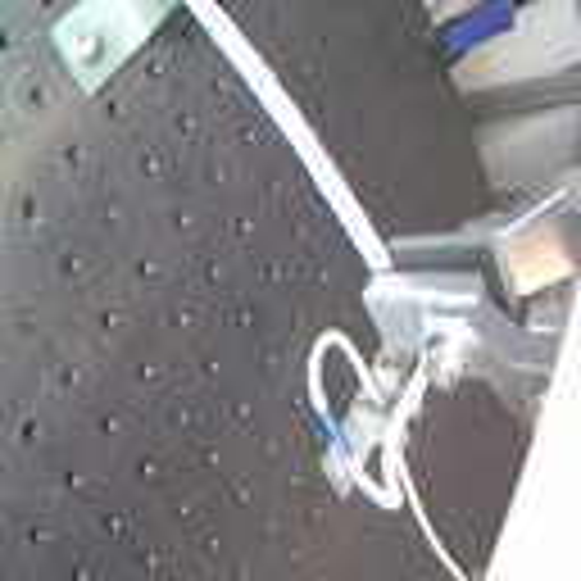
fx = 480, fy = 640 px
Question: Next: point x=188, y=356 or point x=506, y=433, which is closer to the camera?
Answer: Point x=188, y=356.

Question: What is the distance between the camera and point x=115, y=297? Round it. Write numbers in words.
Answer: Twenty centimetres.

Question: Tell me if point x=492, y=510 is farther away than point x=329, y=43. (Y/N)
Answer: Y.

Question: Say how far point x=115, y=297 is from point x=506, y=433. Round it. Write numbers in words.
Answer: Thirty-seven centimetres.

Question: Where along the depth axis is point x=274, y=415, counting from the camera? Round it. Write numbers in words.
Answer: Twenty-five centimetres.

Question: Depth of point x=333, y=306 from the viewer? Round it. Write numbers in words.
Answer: Twenty-seven centimetres.

